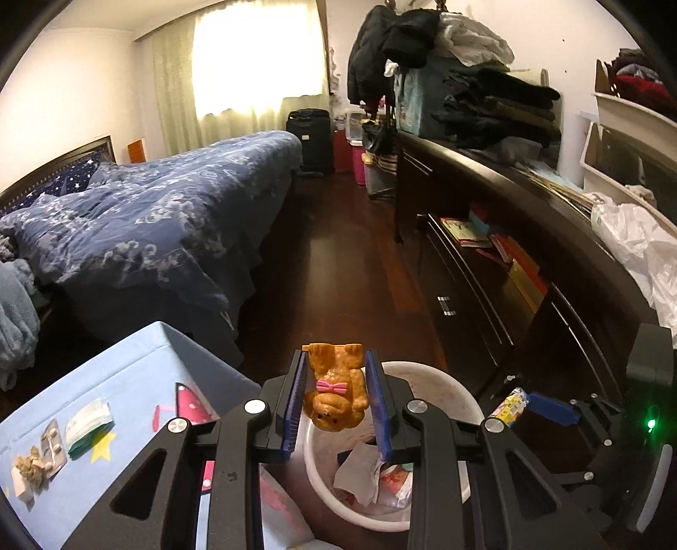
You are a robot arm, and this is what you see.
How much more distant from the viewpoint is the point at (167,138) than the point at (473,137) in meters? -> 1.82 meters.
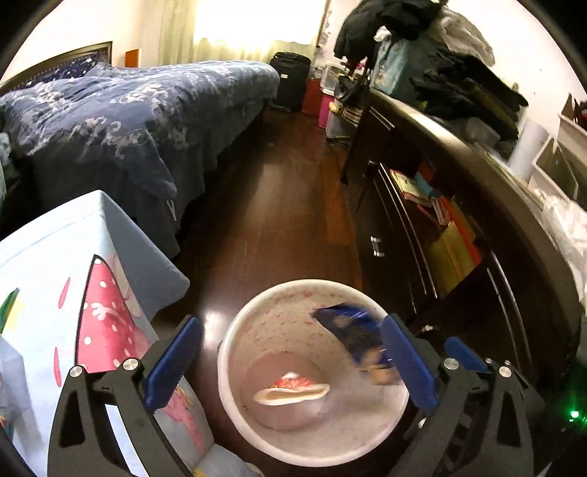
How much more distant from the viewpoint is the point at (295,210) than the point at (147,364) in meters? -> 0.97 meters.
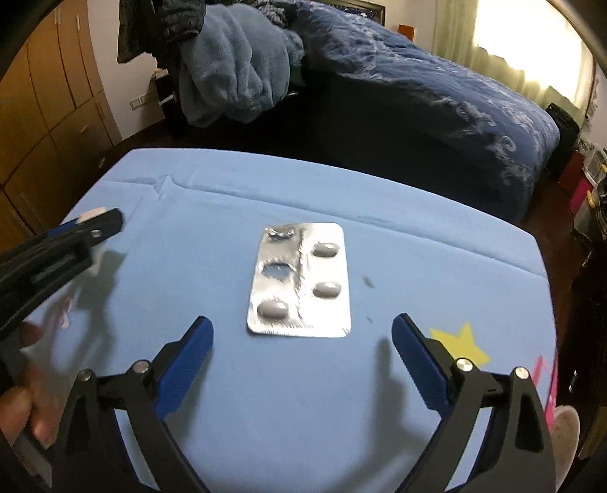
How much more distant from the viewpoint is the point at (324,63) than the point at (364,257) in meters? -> 0.30 meters.
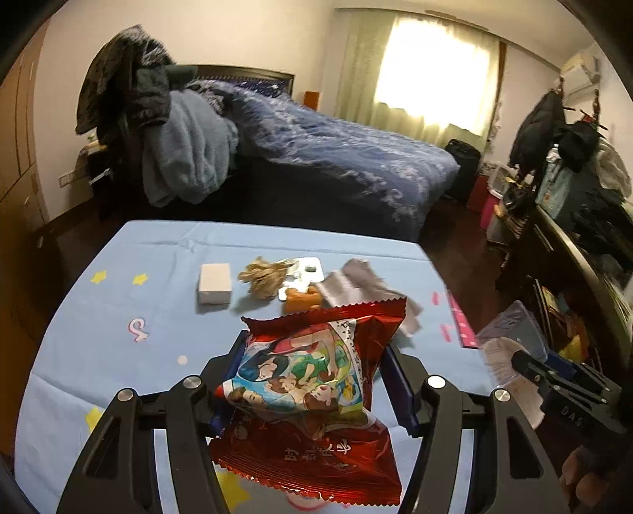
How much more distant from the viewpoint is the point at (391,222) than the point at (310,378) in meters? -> 0.51 meters.
